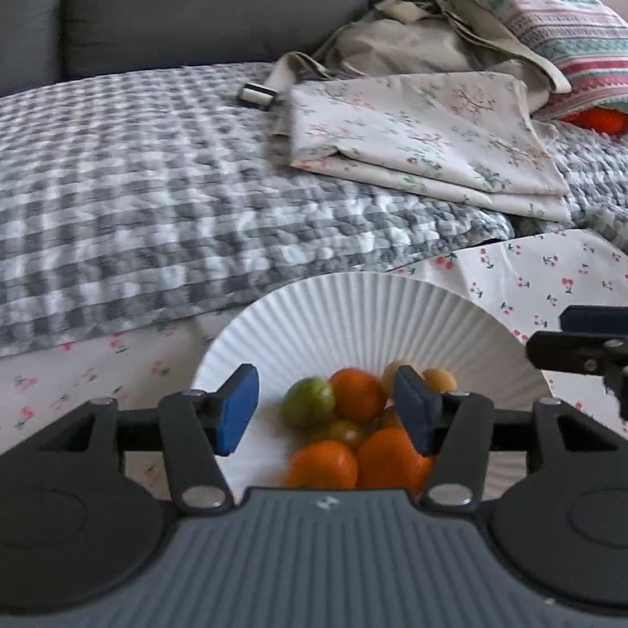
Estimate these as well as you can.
The camera sees the green fruit at a depth of 216 mm.
The true width of the green fruit is 32 mm.
In the real scene, the grey checked blanket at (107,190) and the white ribbed plate at (365,307) are separated by 223 mm, point to point.
